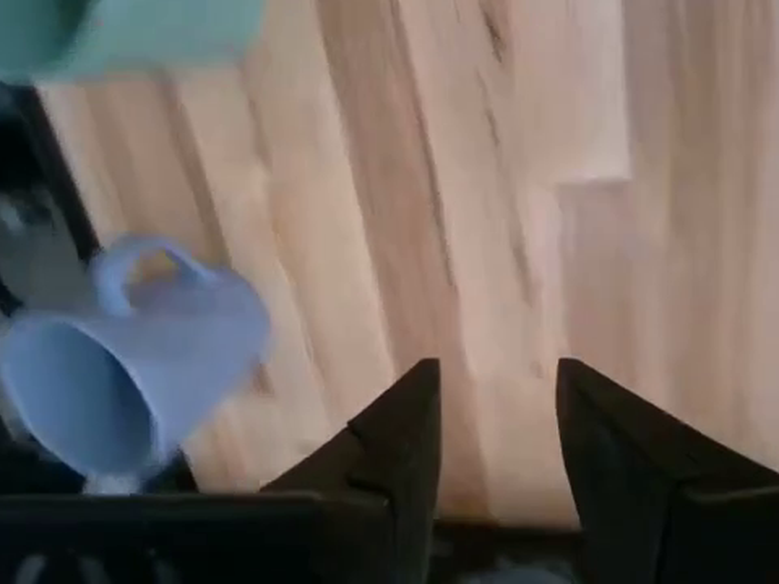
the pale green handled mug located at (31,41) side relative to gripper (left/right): left
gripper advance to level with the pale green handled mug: 5 in
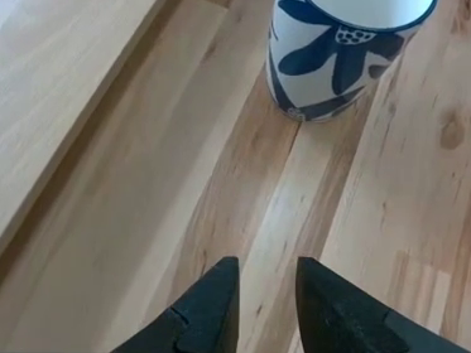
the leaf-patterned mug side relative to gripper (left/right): right
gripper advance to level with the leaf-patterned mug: 5 in
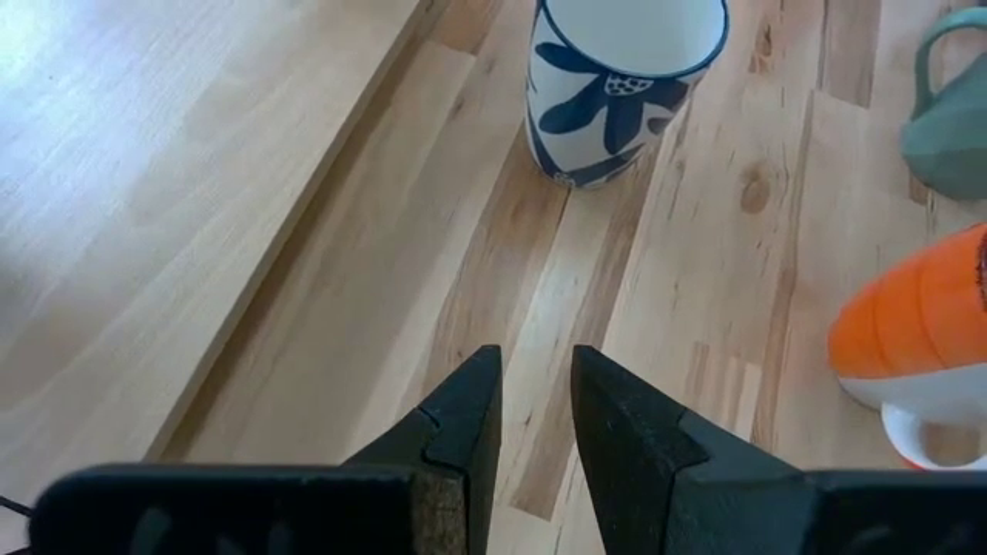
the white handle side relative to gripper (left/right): right
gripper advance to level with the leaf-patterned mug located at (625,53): 5 in
